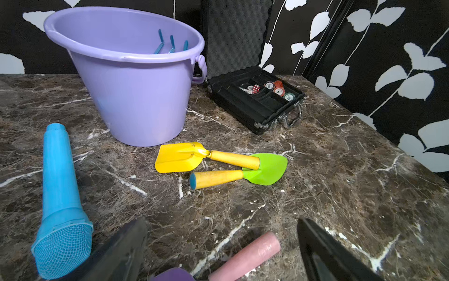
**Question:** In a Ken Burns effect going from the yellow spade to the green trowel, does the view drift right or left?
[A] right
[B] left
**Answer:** [A] right

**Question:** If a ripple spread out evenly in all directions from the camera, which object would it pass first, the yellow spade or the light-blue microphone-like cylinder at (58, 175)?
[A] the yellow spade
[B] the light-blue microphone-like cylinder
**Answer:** [B] the light-blue microphone-like cylinder

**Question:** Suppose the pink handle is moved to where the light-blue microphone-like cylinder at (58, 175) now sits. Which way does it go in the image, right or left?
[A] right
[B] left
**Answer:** [B] left

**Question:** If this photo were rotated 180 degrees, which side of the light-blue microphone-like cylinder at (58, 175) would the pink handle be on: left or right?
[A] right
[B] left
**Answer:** [B] left

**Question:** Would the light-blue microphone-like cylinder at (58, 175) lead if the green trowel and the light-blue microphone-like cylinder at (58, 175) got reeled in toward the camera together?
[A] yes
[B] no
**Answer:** [A] yes

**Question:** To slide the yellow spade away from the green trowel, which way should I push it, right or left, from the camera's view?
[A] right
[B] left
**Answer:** [B] left

